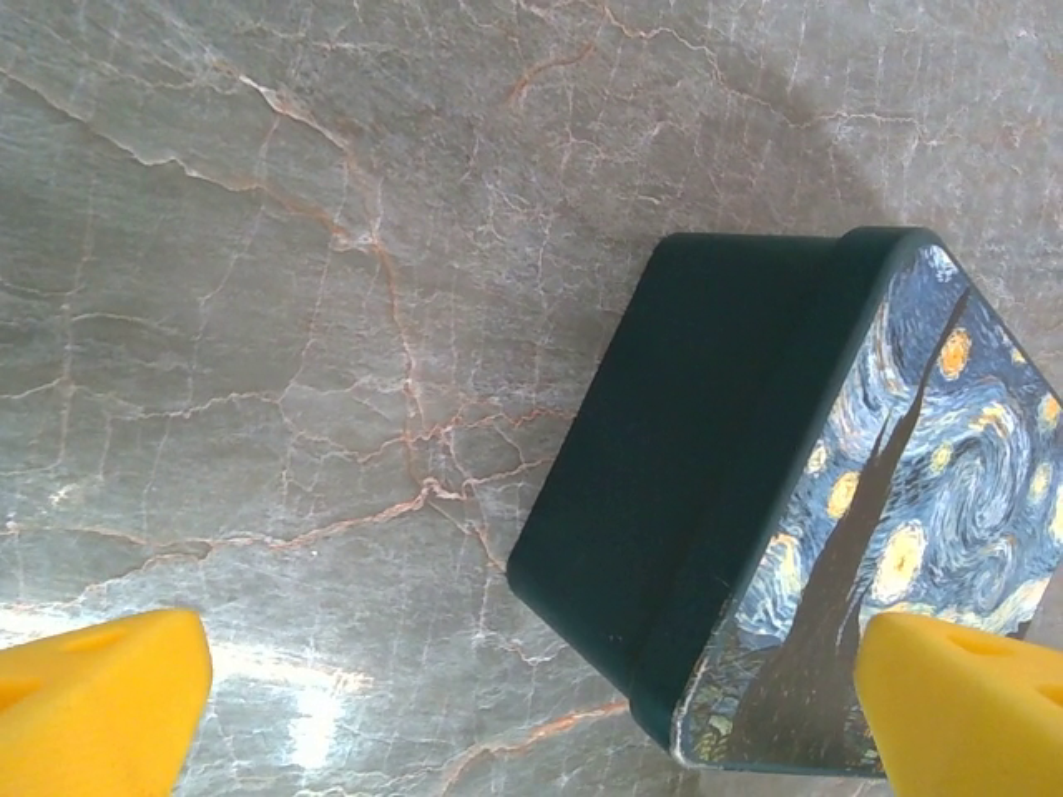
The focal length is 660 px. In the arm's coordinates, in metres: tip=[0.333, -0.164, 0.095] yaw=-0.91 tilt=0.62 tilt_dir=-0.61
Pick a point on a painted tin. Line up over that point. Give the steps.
Painted tin: at (698, 498)
Where the gripper would land: (341, 466)
Error right in the image ~ 0.064 m
Error up in the image ~ -0.006 m
Image right, in the arm's axes = (cos(yaw), sin(yaw)) = (cos(-0.91), sin(-0.91)) = (0.614, -0.790)
Image up, in the arm's axes = (-sin(yaw), cos(yaw)) = (0.790, 0.614)
Move = error right * image right + error up * image up = 0.064 * (0.614, -0.790) + (-0.006) * (0.790, 0.614) = (0.035, -0.054) m
Goal = tip + move = (0.333, -0.164) + (0.035, -0.054) = (0.368, -0.218) m
Length of the move = sqrt(0.035**2 + (-0.054)**2) = 0.064 m
Lined up to begin with (within 0.02 m)? 0.064 >= 0.02, so no
